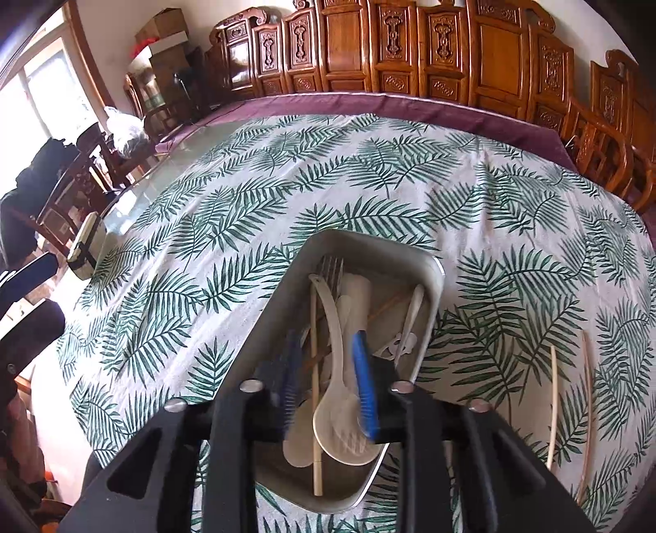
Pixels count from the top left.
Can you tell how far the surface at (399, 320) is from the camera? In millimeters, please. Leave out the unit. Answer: 219
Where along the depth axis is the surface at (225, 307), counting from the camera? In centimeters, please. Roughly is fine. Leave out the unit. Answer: 26
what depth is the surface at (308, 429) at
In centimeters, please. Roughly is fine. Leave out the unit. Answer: 17
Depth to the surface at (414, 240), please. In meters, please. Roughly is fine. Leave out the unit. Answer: 0.27
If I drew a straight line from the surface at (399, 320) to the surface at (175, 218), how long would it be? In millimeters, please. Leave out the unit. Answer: 407
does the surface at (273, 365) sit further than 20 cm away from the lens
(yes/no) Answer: No.
